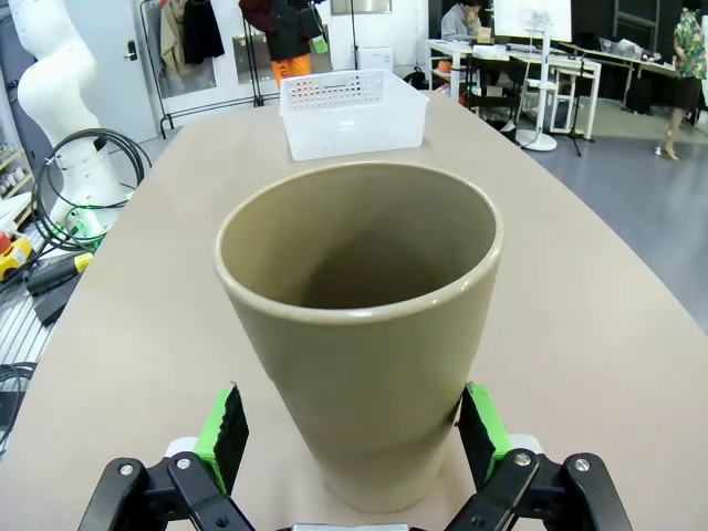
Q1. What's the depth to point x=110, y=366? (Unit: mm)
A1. 279

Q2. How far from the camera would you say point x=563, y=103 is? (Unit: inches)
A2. 109.7

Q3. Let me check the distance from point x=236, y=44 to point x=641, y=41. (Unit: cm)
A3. 464.0

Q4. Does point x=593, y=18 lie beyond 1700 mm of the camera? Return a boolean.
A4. true

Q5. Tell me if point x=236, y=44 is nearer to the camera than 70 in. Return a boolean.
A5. false

